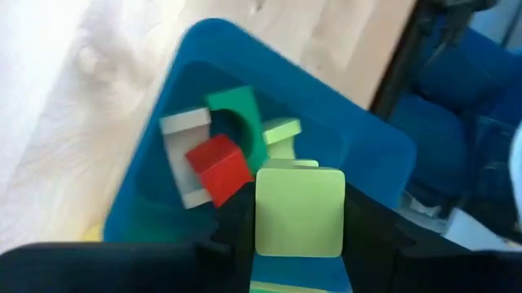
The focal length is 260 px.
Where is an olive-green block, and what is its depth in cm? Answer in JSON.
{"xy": [299, 190], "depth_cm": 8.8}
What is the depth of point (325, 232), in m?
0.09
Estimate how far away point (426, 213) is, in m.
0.85
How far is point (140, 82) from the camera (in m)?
0.17
